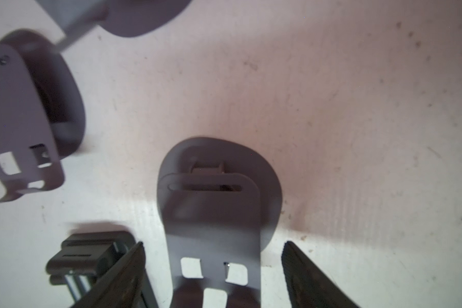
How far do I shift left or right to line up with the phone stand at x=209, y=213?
left: 0.4cm
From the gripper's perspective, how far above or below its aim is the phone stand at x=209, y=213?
up: 1.4cm
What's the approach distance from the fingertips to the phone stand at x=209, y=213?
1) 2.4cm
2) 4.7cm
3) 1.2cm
3) 1.2cm
